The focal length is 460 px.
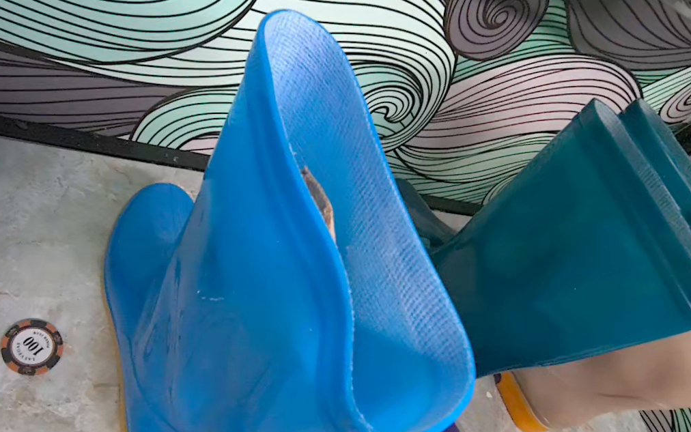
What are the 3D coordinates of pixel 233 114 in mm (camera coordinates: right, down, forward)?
(-44, -35, 183)

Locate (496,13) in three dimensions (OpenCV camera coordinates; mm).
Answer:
(145, -181, 508)

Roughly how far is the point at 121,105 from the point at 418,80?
0.314 metres

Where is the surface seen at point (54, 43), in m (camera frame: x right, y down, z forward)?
(-0.246, -0.134, 0.390)

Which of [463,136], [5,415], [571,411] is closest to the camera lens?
[5,415]

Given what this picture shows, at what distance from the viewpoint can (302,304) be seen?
150mm

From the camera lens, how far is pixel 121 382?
1.071ft

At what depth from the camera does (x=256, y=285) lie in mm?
167

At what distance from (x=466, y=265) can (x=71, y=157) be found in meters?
0.370

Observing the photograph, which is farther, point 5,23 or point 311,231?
point 5,23

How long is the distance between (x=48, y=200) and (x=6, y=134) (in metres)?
0.082

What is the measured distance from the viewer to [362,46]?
1.613ft

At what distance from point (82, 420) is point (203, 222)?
212 mm

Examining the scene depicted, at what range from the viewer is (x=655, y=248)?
0.320 meters

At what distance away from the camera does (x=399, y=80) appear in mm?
539

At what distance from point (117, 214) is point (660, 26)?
61.3 centimetres

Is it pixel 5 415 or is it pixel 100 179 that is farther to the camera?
pixel 100 179

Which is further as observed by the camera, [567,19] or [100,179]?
[567,19]

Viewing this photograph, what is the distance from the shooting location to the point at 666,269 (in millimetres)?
315

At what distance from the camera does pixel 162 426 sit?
0.830 feet

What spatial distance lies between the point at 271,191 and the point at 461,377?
0.087m

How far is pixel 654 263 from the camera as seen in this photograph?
12.58 inches

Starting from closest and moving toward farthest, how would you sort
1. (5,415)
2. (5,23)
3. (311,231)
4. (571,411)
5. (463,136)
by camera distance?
(311,231) < (5,415) < (5,23) < (571,411) < (463,136)
